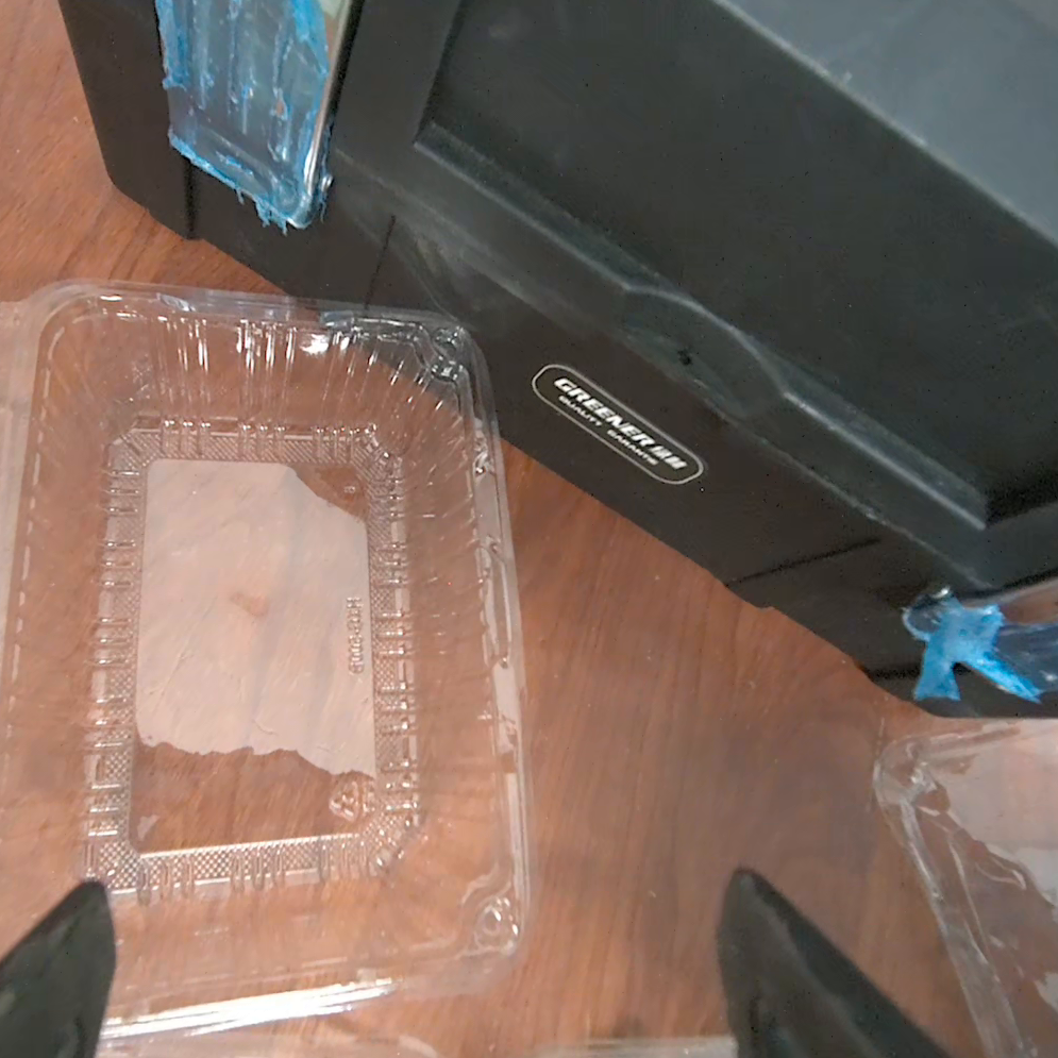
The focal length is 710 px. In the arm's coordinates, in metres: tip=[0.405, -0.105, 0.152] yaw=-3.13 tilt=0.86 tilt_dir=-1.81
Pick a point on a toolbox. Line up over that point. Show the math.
Toolbox: at (855, 222)
Where the gripper would land: (309, 819)
Gap right in the image ≈ 0.082 m
Gap up in the image ≈ 0.107 m
Image right, in the arm's axes = (cos(yaw), sin(yaw)) = (cos(-3.13), sin(-3.13)) = (-1.000, -0.012)
Image up, in the arm's axes = (-sin(yaw), cos(yaw)) = (0.012, -1.000)
Move = gap right * image right + gap up * image up = 0.082 * (-1.000, -0.012) + 0.107 * (0.012, -1.000) = (-0.081, -0.108) m
New position = tip + move = (0.405, -0.105) + (-0.081, -0.108) = (0.324, -0.213) m
Distance to move = sqrt((-0.081)^2 + (-0.108)^2) = 0.135 m
Lined up before moving (within 0.02 m)? 0.135 >= 0.02, so no
